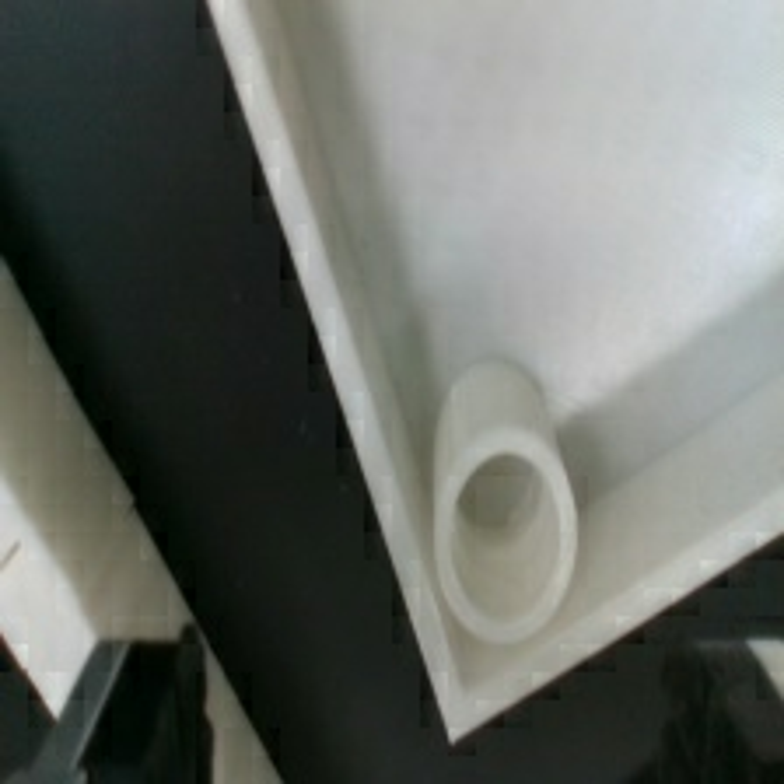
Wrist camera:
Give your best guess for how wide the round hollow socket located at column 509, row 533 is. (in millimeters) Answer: Best guess: 31 mm.
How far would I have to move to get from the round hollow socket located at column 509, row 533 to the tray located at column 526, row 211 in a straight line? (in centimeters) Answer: Looks like 4.8 cm.
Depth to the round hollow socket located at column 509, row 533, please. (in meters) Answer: That's 0.149 m.
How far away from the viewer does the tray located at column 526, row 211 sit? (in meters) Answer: 0.137 m, roughly.
